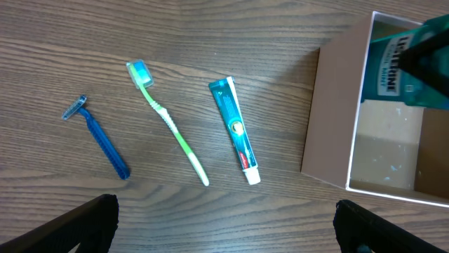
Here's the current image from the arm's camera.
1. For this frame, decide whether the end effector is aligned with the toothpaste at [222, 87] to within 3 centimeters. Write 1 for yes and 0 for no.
1
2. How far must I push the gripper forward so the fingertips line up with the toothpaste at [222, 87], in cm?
Approximately 22.7 centimeters.
